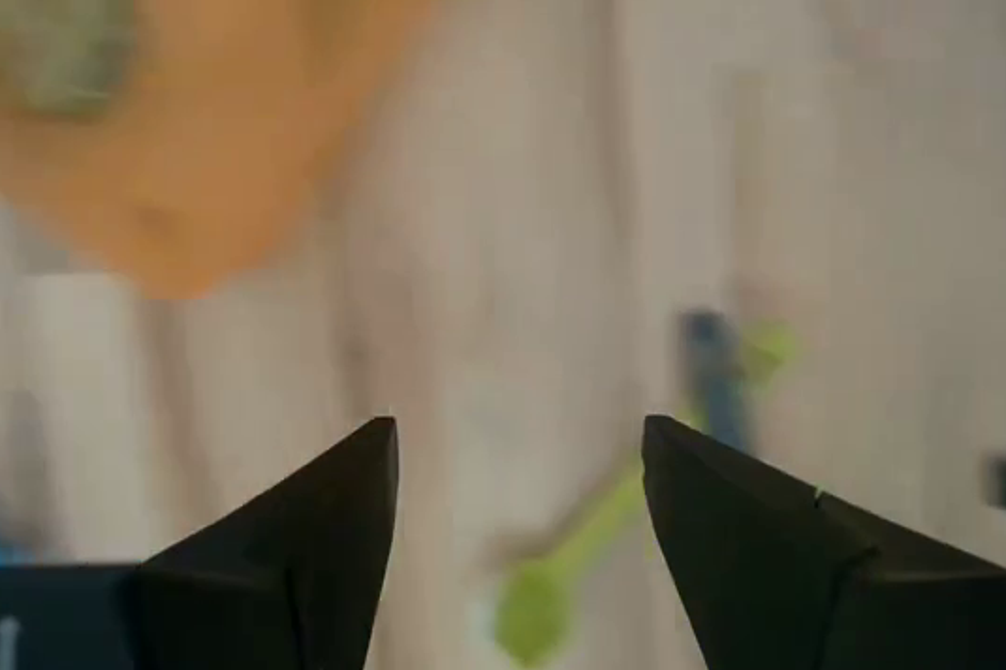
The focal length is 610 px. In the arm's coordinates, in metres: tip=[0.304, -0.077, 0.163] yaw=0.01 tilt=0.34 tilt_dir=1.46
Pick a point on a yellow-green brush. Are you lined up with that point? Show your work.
Yellow-green brush: pixel (533, 620)
Going straight down, the gripper lands at: (477, 380)
Error right in the picture ≈ 0.027 m
Error up in the picture ≈ -0.116 m
Picture right, in the arm's axes = (cos(yaw), sin(yaw)) = (cos(0.01), sin(0.01)) = (1.000, 0.010)
Picture up, in the arm's axes = (-sin(yaw), cos(yaw)) = (-0.010, 1.000)
Move = error right × picture right + error up × picture up = 0.027 × (1.000, 0.010) + (-0.116) × (-0.010, 1.000) = (0.028, -0.116) m
Target = tip + move = (0.304, -0.077) + (0.028, -0.116) = (0.332, -0.193) m
Distance to move = √(0.028² + (-0.116)²) = 0.119 m
Lined up (within 0.02 m)? 0.119 ≥ 0.02, so no
